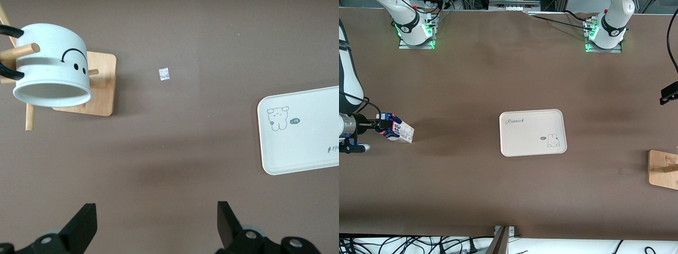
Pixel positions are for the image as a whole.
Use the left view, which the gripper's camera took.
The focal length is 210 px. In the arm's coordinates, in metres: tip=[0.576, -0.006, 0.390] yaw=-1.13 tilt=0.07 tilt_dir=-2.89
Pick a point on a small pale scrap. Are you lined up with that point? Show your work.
Small pale scrap: pixel (164, 74)
Where the gripper would land: (169, 129)
Offset right in the image ≈ -0.008 m
Offset up in the image ≈ 0.147 m
Image right, in the arm's axes = (cos(yaw), sin(yaw)) = (cos(-1.13), sin(-1.13)) = (0.427, -0.904)
Image up, in the arm's axes = (-sin(yaw), cos(yaw)) = (0.904, 0.427)
Move = offset right × image right + offset up × image up = -0.008 × (0.427, -0.904) + 0.147 × (0.904, 0.427) = (0.129, 0.070) m
Target = tip + move = (0.576, -0.006) + (0.129, 0.070) = (0.705, 0.064) m
Length of the move = √(0.129² + 0.070²) = 0.147 m
Lined up (within 0.02 m)? 0.147 ≥ 0.02, so no
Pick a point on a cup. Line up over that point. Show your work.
Cup: pixel (53, 69)
Where the gripper would land: (169, 129)
Offset right in the image ≈ -0.133 m
Offset up in the image ≈ 0.124 m
Image right, in the arm's axes = (cos(yaw), sin(yaw)) = (cos(-1.13), sin(-1.13)) = (0.427, -0.904)
Image up, in the arm's axes = (-sin(yaw), cos(yaw)) = (0.904, 0.427)
Move = offset right × image right + offset up × image up = -0.133 × (0.427, -0.904) + 0.124 × (0.904, 0.427) = (0.055, 0.173) m
Target = tip + move = (0.576, -0.006) + (0.055, 0.173) = (0.631, 0.167) m
Length of the move = √(0.055² + 0.173²) = 0.182 m
Lined up before the move (within 0.02 m)? 0.182 ≥ 0.02, so no
